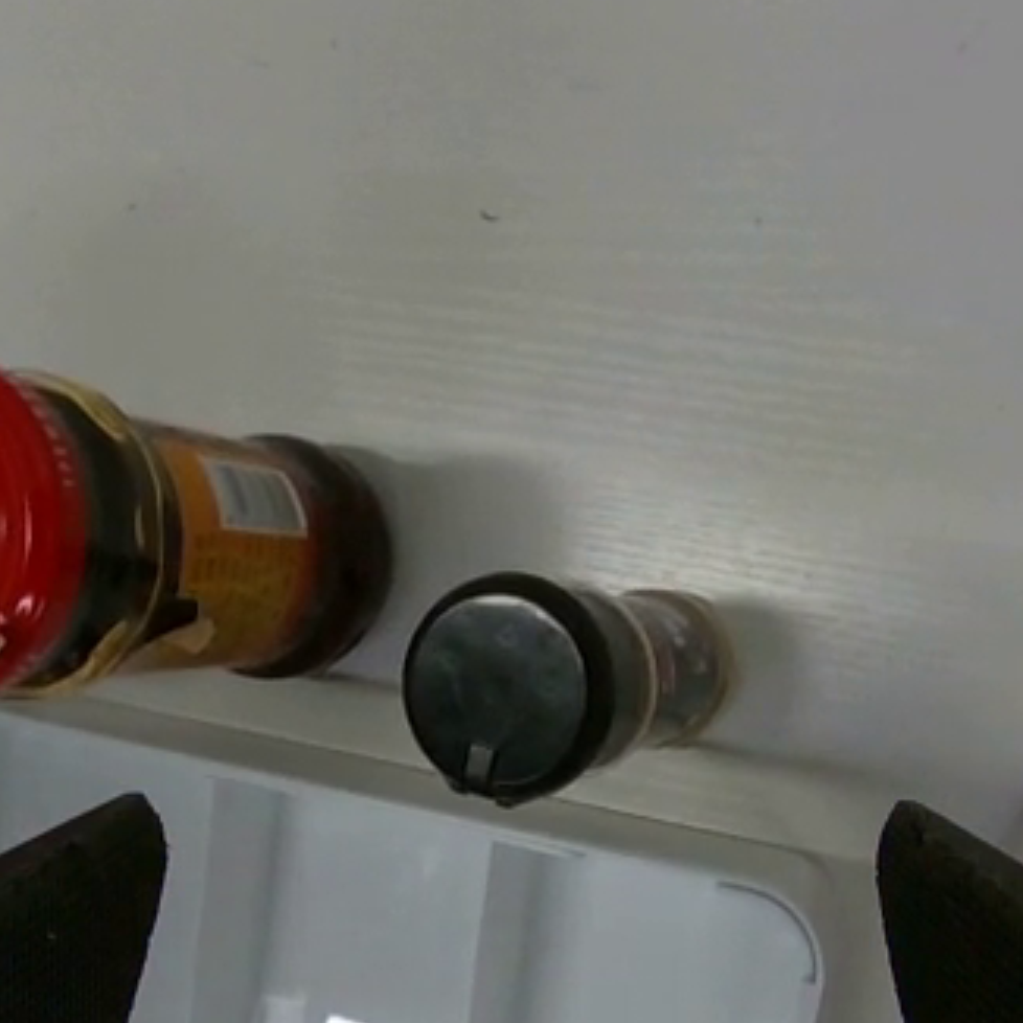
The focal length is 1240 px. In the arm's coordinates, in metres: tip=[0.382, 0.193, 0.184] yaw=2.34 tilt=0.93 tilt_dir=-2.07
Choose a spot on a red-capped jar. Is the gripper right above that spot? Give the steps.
Red-capped jar: pixel (4, 535)
Going straight down, the gripper lands at: (794, 746)
Gap right in the image ≈ -0.112 m
Gap up in the image ≈ 0.042 m
Image right, in the arm's axes = (cos(yaw), sin(yaw)) = (cos(2.34), sin(2.34)) = (-0.696, 0.718)
Image up, in the arm's axes = (-sin(yaw), cos(yaw)) = (-0.718, -0.696)
Move = gap right × image right + gap up × image up = -0.112 × (-0.696, 0.718) + 0.042 × (-0.718, -0.696) = (0.048, -0.110) m
Target = tip + move = (0.382, 0.193) + (0.048, -0.110) = (0.430, 0.083) m
Length of the move = √(0.048² + (-0.110)²) = 0.120 m
Lined up (within 0.02 m)? 0.120 ≥ 0.02, so no
